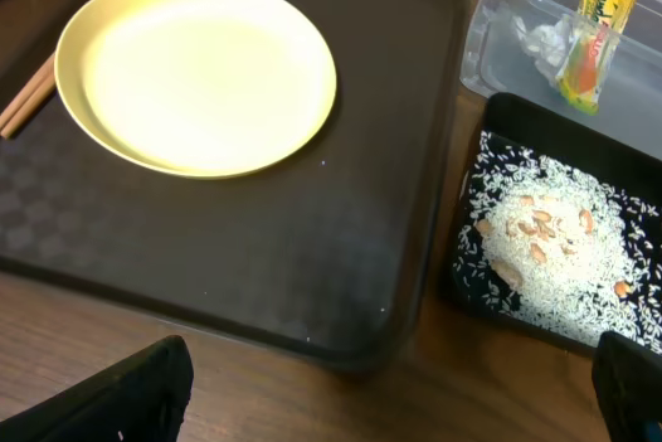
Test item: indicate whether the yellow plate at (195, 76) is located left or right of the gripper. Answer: For alignment with the yellow plate at (195, 76), the direction of travel is left.
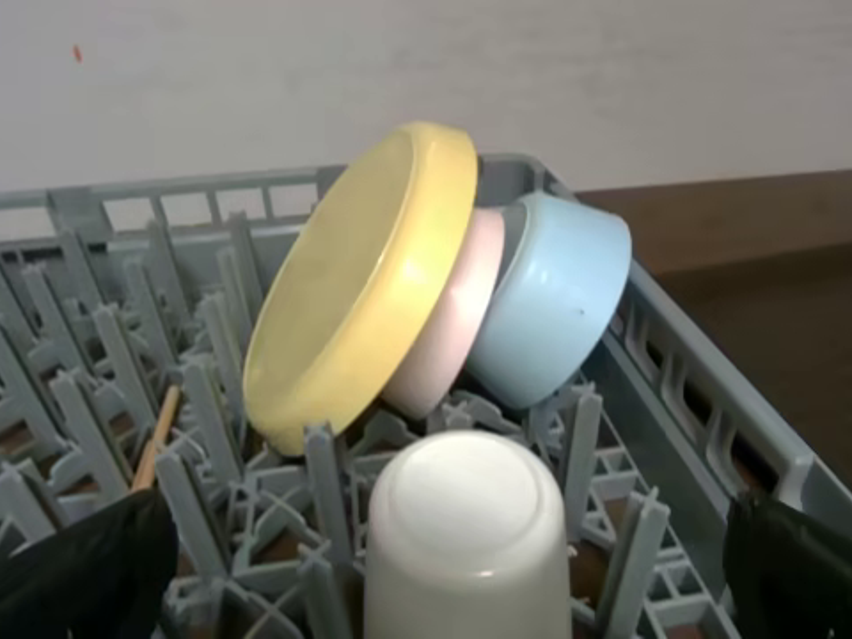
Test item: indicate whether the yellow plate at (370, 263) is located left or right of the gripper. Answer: For alignment with the yellow plate at (370, 263), the direction of travel is left.
